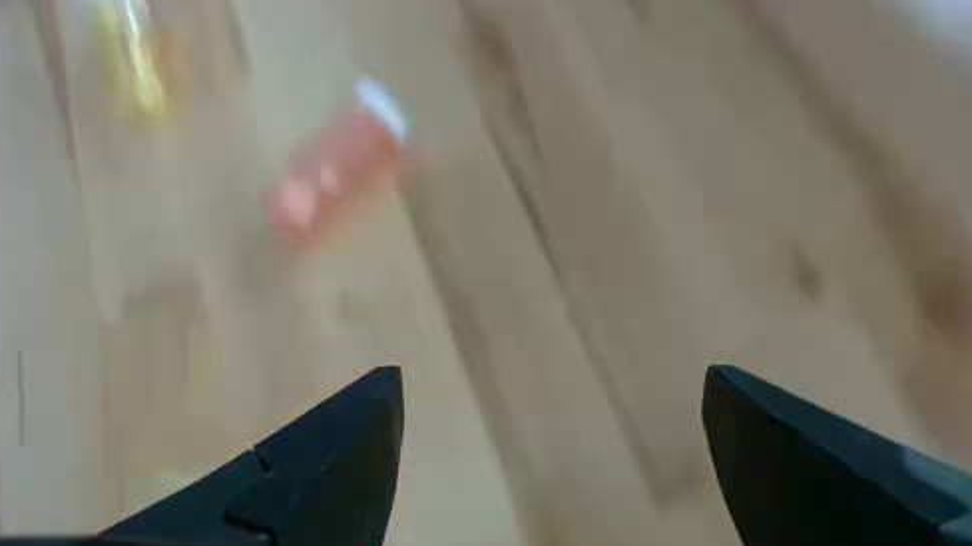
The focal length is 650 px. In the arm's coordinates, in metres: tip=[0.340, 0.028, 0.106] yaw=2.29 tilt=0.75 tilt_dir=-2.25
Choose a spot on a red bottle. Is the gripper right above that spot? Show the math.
Red bottle: at (335, 174)
Going straight down, the gripper lands at: (594, 467)
Offset right in the picture: about -0.097 m
Offset up in the picture: about 0.113 m
Picture right, in the arm's axes = (cos(yaw), sin(yaw)) = (cos(2.29), sin(2.29)) = (-0.659, 0.752)
Picture up, in the arm's axes = (-sin(yaw), cos(yaw)) = (-0.752, -0.659)
Move = offset right * picture right + offset up * picture up = -0.097 * (-0.659, 0.752) + 0.113 * (-0.752, -0.659) = (-0.021, -0.147) m
Goal = tip + move = (0.340, 0.028) + (-0.021, -0.147) = (0.319, -0.119) m
Distance to move = sqrt((-0.021)^2 + (-0.147)^2) = 0.148 m
Lined up (within 0.02 m)? 0.148 >= 0.02, so no
